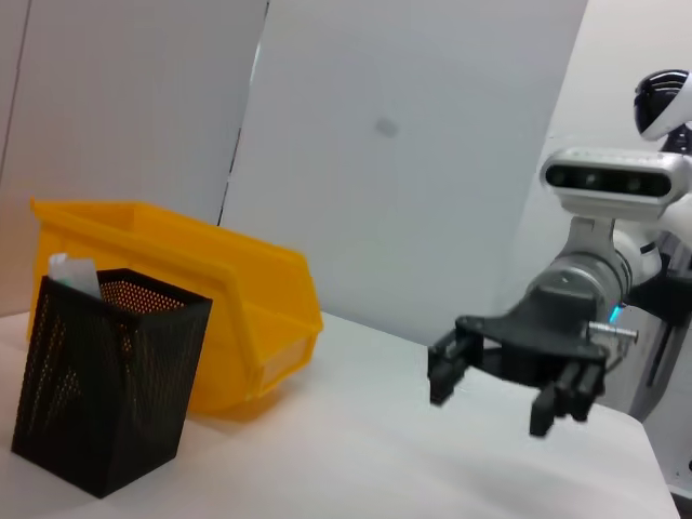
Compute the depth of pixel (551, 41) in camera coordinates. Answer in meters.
0.790 m.
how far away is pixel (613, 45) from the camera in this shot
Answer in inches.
I'd estimate 71.7 in.
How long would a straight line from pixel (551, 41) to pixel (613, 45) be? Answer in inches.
46.9 in
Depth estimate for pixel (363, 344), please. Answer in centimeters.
It's about 79.1 cm away.
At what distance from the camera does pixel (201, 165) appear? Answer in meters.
Somewhere near 0.839 m.
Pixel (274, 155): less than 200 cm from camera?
Yes
